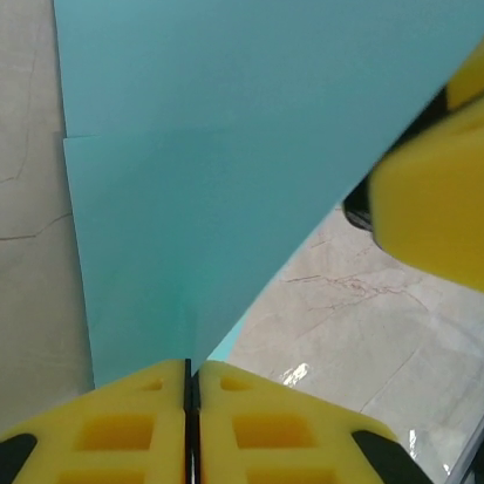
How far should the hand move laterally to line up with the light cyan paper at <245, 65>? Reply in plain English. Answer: The lateral shift required before the jaws line up with the light cyan paper at <245, 65> is 1.3 cm right.
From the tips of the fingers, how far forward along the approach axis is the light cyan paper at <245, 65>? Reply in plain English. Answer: Along the gripper's pointing direction, the light cyan paper at <245, 65> lies ahead of the fingertips by 4.3 cm.
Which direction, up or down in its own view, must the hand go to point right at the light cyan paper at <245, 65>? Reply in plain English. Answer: In the wrist camera frame, the gripper points at the light cyan paper at <245, 65> by going up.
